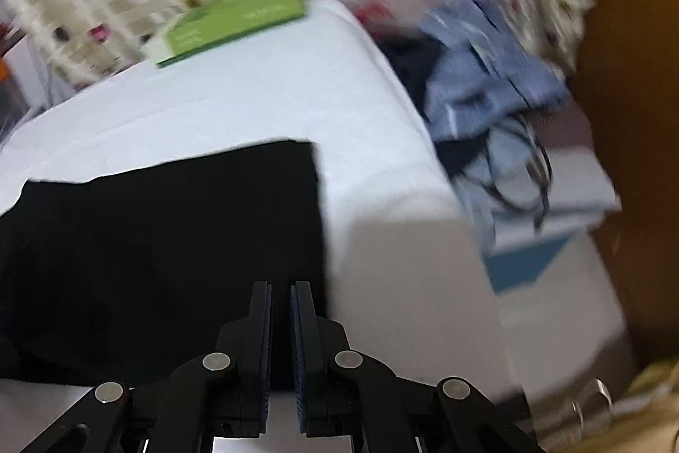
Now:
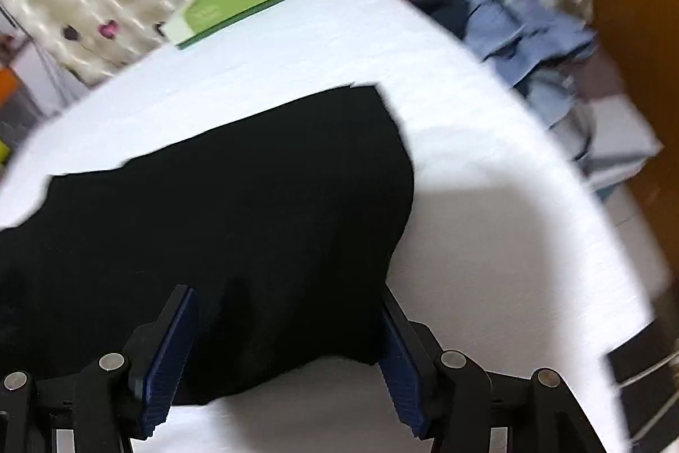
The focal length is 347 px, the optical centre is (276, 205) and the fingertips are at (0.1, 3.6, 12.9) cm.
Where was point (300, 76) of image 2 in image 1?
[256, 117]
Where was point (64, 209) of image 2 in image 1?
[34, 215]
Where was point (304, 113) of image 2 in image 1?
[246, 160]
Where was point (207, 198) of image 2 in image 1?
[152, 228]
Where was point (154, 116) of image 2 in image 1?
[124, 136]
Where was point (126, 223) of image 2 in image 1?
[85, 240]
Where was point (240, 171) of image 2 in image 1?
[183, 207]
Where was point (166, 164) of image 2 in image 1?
[125, 189]
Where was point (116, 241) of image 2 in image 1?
[76, 254]
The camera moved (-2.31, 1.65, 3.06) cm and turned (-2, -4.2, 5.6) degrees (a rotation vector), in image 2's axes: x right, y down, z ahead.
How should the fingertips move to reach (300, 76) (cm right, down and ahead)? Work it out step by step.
Same point in image 1: (256, 117)
Lens distortion: too large to triangulate
Estimated depth ~ 24.6 cm
Right of the camera ~ 1.8 cm
Down from the camera ~ -9.7 cm
Offset = (right, down, depth) - fingertips = (1.8, -9.7, 24.6) - (0.1, 3.6, 12.9) = (1.7, -13.3, 11.7) cm
Between the fingers? no
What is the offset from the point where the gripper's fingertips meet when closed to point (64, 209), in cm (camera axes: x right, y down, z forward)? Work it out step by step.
Same point in image 1: (34, 215)
Lens distortion: too large to triangulate
Estimated depth ~ 26.8 cm
Right of the camera ~ -18.9 cm
Down from the camera ~ 0.3 cm
Offset = (right, down, depth) - fingertips = (-18.9, 0.3, 26.8) - (0.1, 3.6, 12.9) = (-19.0, -3.3, 13.9) cm
Between the fingers? no
